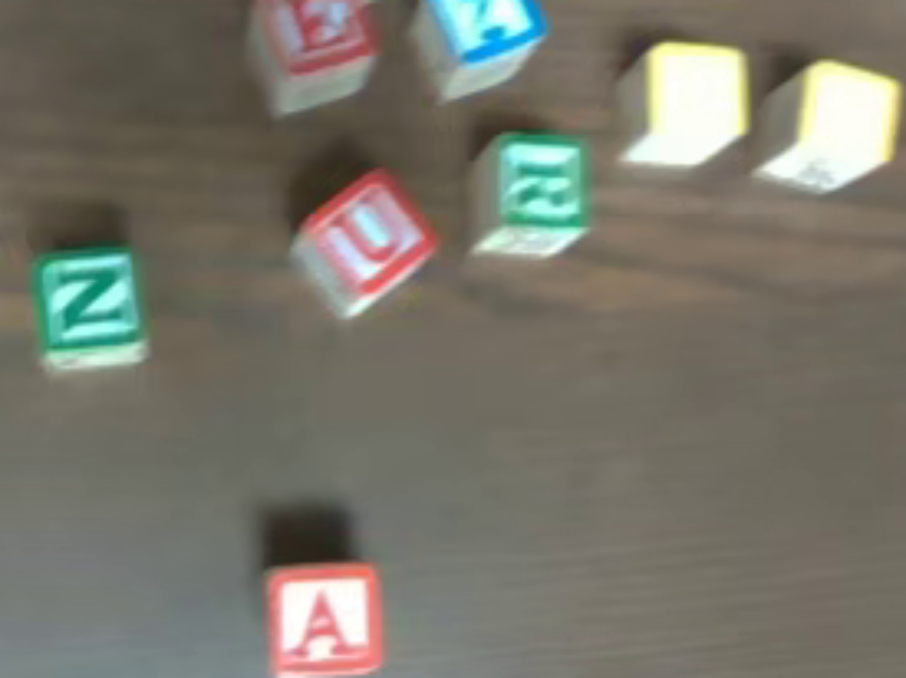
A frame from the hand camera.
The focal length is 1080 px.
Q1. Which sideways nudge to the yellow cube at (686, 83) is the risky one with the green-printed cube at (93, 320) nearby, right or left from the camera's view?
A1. Left

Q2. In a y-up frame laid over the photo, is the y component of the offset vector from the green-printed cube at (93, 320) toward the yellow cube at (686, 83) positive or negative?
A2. Positive

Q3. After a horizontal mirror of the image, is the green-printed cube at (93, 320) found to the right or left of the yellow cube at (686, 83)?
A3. Right

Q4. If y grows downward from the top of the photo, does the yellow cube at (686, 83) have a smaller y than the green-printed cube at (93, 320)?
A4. Yes

